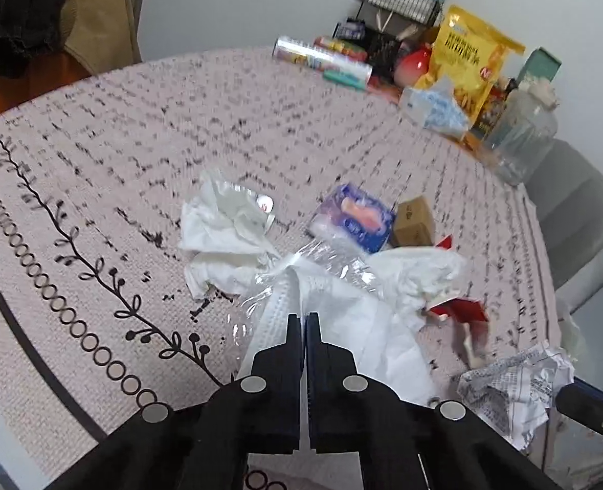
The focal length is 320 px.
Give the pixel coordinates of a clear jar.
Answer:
[525,131]

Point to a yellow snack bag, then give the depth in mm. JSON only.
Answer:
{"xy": [474, 54], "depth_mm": 560}

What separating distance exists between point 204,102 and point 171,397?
32.4 centimetres

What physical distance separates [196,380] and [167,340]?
2.7 cm

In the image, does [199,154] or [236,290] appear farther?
[199,154]

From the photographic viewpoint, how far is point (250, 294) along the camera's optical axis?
0.565 feet

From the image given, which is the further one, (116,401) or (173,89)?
(173,89)

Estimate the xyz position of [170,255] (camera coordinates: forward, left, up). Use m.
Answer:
(0.186, 0.082, -0.007)

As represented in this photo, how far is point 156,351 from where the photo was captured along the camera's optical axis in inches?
5.67

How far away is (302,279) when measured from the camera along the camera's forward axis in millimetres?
154

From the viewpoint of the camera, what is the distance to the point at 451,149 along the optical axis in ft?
1.690

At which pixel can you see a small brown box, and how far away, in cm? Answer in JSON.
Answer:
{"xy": [415, 221], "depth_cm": 23.6}

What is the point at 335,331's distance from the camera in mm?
143

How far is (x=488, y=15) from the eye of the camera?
65.4cm

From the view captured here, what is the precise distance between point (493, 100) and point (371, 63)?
36.9cm

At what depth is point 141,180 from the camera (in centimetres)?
22.1

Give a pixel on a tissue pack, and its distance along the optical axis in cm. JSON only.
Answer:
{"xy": [433, 106], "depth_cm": 49.3}

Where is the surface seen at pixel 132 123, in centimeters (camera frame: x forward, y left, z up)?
(26.8, 17.1, 12.4)

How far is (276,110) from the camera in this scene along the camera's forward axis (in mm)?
371

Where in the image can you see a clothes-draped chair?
(19, 49)

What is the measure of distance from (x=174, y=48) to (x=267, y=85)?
1279 mm

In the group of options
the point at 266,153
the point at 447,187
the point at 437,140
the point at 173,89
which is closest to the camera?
the point at 266,153

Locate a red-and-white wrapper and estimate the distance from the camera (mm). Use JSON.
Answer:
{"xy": [459, 310], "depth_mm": 191}
